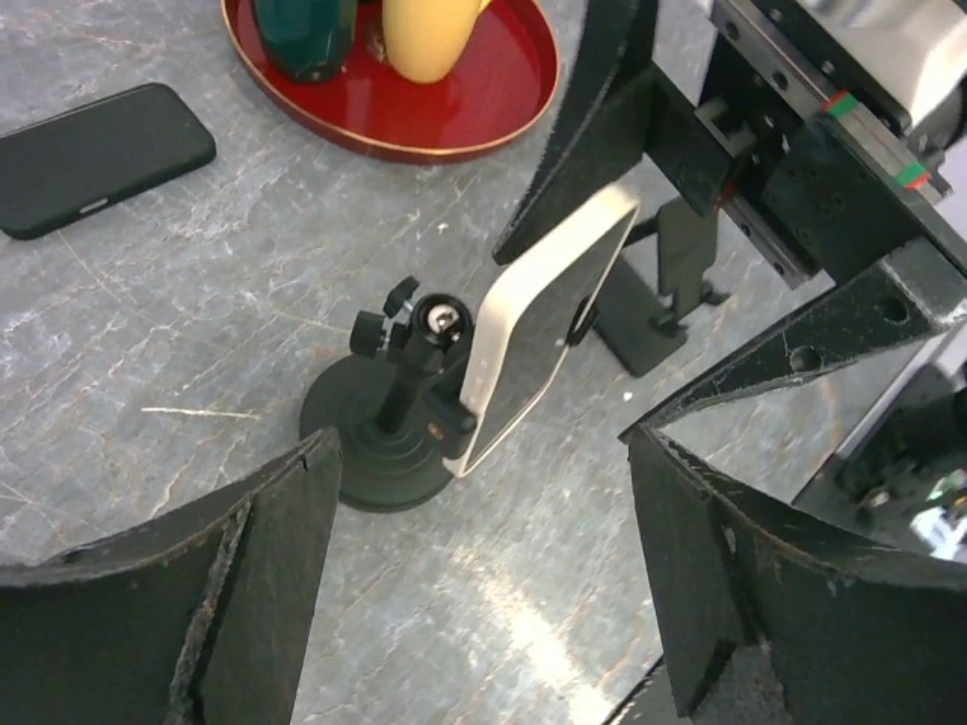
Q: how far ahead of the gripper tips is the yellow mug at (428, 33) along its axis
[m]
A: 0.436 m
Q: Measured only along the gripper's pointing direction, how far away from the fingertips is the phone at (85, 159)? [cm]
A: 29.0 cm
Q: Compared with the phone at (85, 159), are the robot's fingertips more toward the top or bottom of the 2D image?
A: bottom
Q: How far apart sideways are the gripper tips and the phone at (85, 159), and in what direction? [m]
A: 0.281 m left
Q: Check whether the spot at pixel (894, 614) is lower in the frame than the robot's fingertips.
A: yes
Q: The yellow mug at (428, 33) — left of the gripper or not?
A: yes
